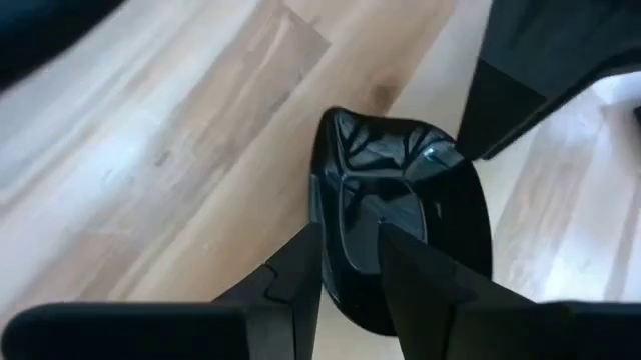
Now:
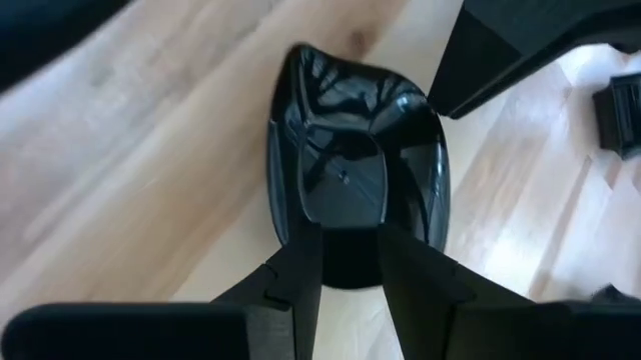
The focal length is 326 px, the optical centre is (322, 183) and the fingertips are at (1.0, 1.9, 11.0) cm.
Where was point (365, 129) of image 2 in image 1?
[398, 176]
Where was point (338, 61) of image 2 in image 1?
[366, 120]
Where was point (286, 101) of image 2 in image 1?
[324, 158]
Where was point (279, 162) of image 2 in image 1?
[321, 208]
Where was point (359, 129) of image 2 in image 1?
[393, 176]
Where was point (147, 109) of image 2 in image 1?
[201, 181]
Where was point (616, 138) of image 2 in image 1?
out of view
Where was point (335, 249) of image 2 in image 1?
[372, 293]
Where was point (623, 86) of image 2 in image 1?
out of view
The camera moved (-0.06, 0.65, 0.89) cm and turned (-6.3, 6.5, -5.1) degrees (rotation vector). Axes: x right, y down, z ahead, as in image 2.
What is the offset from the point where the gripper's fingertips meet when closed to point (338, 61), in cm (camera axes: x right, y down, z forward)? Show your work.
Match in image 1: (366, 120)
Lens distortion: small
Corrected for the turn = (366, 120) rotated by (6.3, -6.5, 5.1) degrees = (337, 85)
Parallax in y = 85 - 61 = 24 px
Pixels from centre = 85 - 183 = -98 px
Depth = (focal length · move down - pixels from centre · move ahead) / parallax = (326 · 0.65 - (-98) · 0.89) / 24 = (211.9 - (-87.22)) / 24 = 299.12 / 24 = 12.5 cm
Right of the camera = (x - centre x) · depth / focal length = (338 - 322) · 12.5 / 326 = 0.6 cm
Down from the camera = (y - centre y) · depth / focal length = (61 - 183) · 12.5 / 326 = -4.7 cm
From the fingertips = (right, down, depth) - fingertips = (0.6, -4.7, 12.5) - (1.0, 1.9, 11.0) = (-0.4, -6.6, 1.5) cm
Between the fingers? no
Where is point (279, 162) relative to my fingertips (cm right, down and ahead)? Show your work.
Match in image 1: (321, 208)
Lens distortion: small
Corrected for the turn = (321, 208) rotated by (6.3, -6.5, 5.1) degrees = (283, 170)
Parallax in y = 170 - 162 = 8 px, too small to triangulate
Depth ≈ 11.4 cm
Right of the camera = (x - centre x) · depth / focal length = (279 - 322) · 11.4 / 326 = -1.5 cm
Down from the camera = (y - centre y) · depth / focal length = (162 - 183) · 11.4 / 326 = -0.7 cm
From the fingertips = (right, down, depth) - fingertips = (-1.5, -0.7, 11.4) - (1.0, 1.9, 11.0) = (-2.5, -2.6, 0.4) cm
Between the fingers? no
